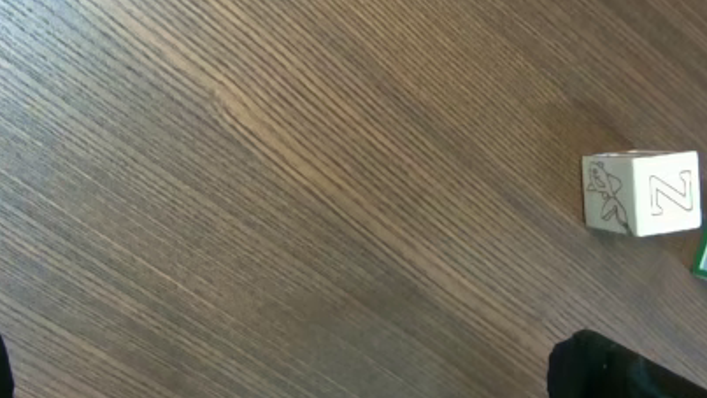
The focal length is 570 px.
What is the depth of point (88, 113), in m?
0.201
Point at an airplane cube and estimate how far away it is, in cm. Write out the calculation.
Position in the image: (637, 183)
Opposite edges: (642, 151), (642, 235)
Apparent span = 235 - 151 = 84 px
Real span: about 3.2 cm
Depth = focal length * real span / apparent span = 570 * 3.2 / 84 = 21.7 cm
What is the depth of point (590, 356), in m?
0.088
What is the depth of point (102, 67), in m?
0.202
